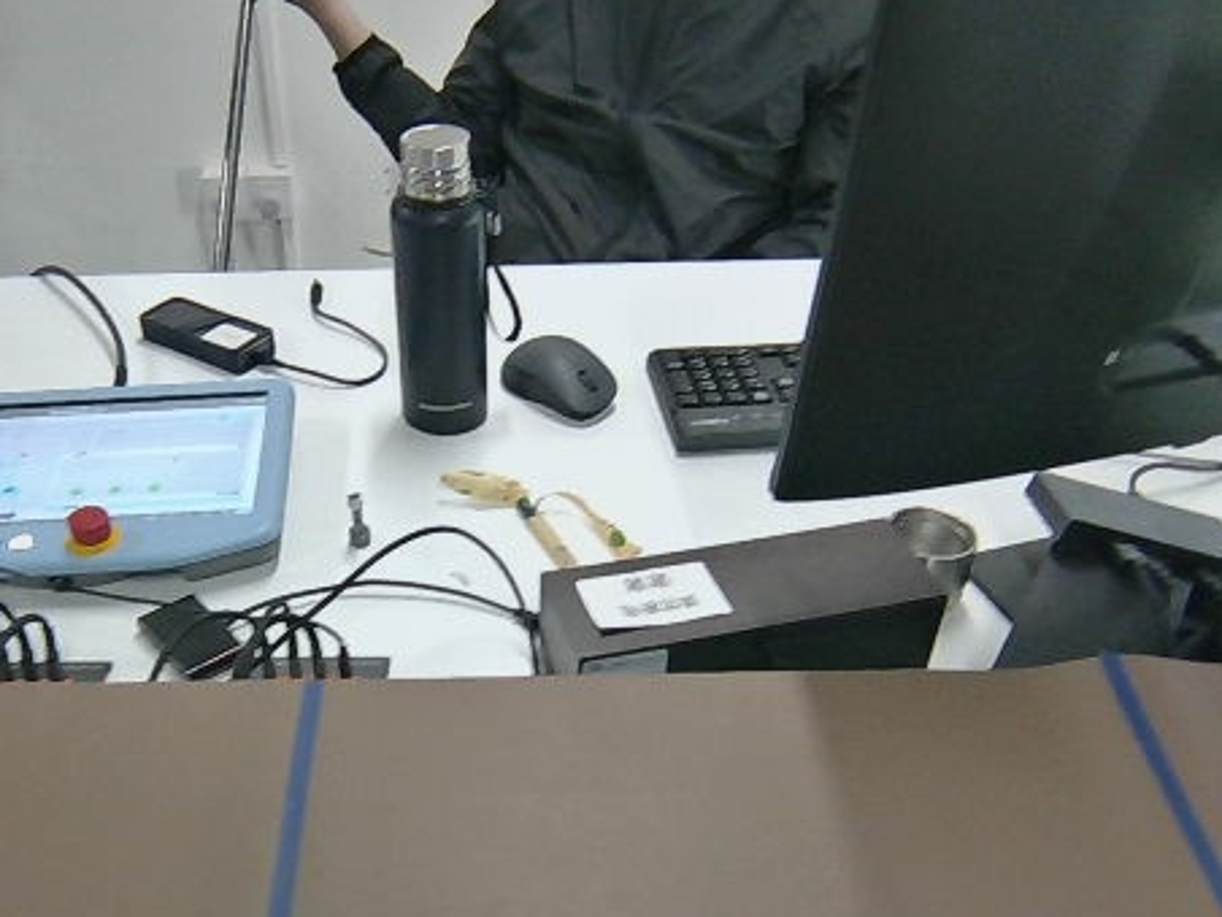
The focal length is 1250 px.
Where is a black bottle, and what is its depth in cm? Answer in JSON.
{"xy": [439, 212], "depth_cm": 88.0}
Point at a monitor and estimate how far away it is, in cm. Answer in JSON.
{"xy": [1082, 179], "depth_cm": 57.8}
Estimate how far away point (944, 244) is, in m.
0.585
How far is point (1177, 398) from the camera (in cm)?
69.6
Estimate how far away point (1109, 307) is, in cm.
63.5
